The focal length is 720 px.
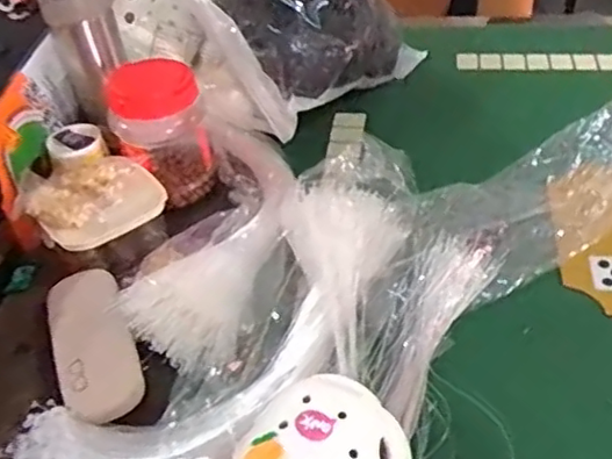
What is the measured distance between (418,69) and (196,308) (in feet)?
1.65

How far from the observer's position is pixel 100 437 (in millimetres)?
538

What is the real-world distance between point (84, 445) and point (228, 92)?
1.442 feet

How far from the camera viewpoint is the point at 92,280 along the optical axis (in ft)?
2.13

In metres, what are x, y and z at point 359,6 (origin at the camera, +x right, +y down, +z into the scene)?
(0.062, -0.257, 0.816)

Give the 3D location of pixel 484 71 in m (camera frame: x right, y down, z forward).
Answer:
(0.242, -0.214, 0.953)

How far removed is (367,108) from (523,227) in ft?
0.97

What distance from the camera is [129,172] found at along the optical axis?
695 mm

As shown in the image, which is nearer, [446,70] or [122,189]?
[122,189]

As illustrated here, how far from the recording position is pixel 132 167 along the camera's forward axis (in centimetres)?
69.6

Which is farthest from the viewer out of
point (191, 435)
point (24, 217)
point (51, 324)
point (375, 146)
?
point (375, 146)

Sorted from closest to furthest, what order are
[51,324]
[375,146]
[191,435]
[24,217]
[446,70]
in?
[191,435]
[51,324]
[24,217]
[375,146]
[446,70]

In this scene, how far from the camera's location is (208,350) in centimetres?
60.7

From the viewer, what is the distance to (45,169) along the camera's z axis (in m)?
0.72

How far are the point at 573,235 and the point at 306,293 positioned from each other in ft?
0.89

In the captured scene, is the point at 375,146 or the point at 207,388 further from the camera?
the point at 375,146

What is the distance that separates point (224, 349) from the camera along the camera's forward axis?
0.61 m

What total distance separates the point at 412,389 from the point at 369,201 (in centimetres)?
20.5

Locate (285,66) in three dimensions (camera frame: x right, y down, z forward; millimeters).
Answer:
(-22, -172, 756)

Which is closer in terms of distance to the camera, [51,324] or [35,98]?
[51,324]

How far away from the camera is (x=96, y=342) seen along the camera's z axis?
59.2 cm

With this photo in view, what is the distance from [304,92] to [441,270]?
0.872 ft

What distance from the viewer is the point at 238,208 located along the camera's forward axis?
27.52 inches
